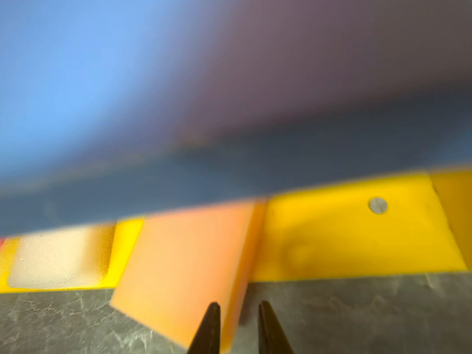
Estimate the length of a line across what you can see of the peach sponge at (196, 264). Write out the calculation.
Physical span ≈ 7.2 cm
Edge pixels: (134, 246), (249, 280)
Span in the image = √((249 − 134)² + (280 − 246)²) = 120 px
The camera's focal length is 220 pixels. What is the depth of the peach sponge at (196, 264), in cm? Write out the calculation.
Distance = focal length × physical span / span in the image = 220 × 7.2 / 120 = 13.2 cm
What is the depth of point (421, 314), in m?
0.12
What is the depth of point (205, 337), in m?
0.07
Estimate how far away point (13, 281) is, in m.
0.17
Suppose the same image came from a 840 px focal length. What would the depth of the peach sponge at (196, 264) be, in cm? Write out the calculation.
Distance = focal length × physical span / span in the image = 840 × 7.2 / 120 = 50.4 cm
